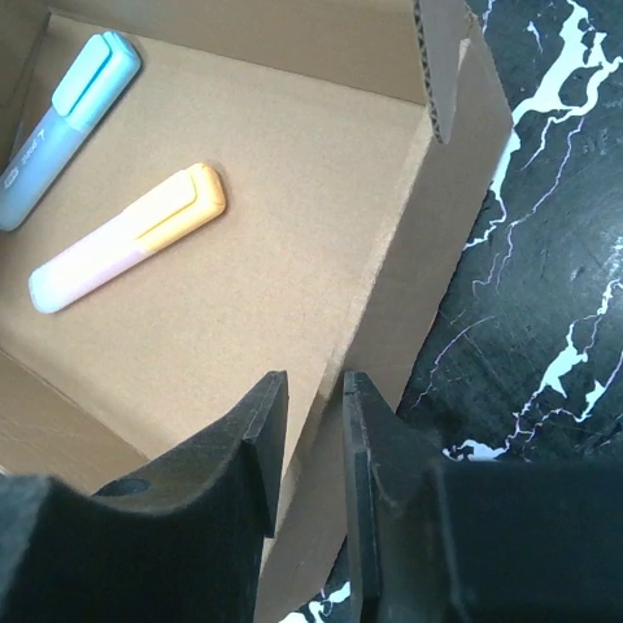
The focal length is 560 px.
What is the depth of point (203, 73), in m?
0.245
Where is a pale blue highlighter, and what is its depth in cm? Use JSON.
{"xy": [100, 72], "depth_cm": 25.6}
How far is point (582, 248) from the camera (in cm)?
17.7
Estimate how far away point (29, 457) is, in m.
0.215
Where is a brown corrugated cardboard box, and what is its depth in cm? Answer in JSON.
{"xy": [330, 96], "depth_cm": 21.4}
